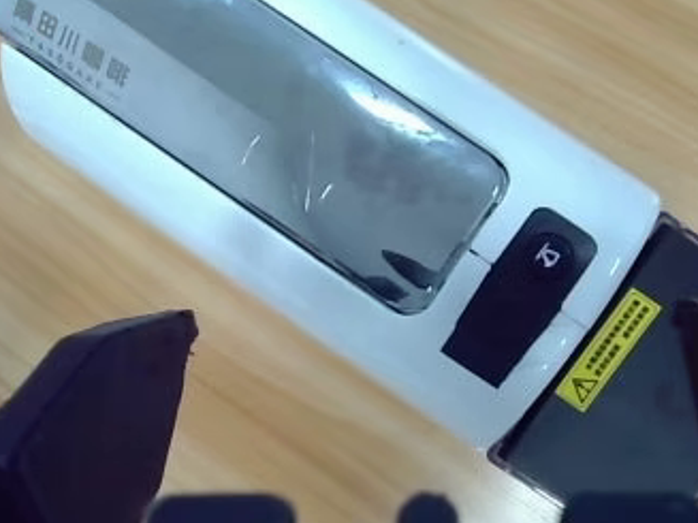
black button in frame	yes
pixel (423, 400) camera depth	188 mm
